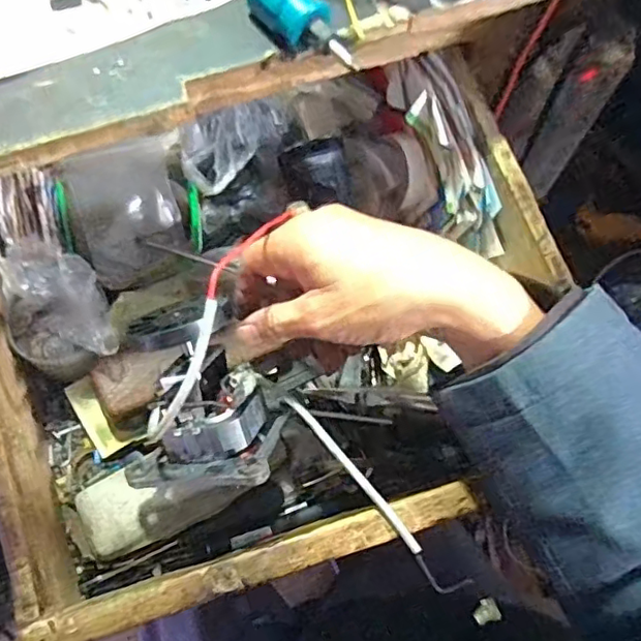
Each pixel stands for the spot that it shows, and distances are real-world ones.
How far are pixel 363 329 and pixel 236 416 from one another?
0.330ft

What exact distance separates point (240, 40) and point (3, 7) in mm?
150

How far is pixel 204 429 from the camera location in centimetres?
36.1

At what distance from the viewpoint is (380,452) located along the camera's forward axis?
1.545 ft

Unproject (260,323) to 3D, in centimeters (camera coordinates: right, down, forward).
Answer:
(-3.7, 0.2, 36.6)

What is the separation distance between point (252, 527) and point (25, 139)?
11.55 inches

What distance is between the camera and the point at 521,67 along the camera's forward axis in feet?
1.661

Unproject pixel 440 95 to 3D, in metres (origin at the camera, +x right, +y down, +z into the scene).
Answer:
(0.083, -0.160, 0.469)

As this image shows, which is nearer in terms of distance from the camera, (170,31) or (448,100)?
(170,31)

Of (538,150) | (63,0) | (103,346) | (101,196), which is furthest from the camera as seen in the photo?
(538,150)

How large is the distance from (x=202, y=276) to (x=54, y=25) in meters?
0.191

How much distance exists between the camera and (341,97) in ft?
1.670

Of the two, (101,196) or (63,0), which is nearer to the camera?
(63,0)

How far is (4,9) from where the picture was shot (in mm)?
362

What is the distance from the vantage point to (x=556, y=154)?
60.8 centimetres

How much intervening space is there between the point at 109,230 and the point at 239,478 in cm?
22.8

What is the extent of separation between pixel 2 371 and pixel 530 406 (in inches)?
13.17

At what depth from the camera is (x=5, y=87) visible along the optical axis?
0.336 meters

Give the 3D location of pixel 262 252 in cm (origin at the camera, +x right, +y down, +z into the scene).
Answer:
(-3.5, -3.8, 35.6)

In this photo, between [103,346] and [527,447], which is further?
[103,346]

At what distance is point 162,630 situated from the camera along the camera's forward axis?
0.508m

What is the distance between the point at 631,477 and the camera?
0.315m

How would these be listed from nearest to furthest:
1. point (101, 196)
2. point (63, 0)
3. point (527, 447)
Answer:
point (527, 447), point (63, 0), point (101, 196)
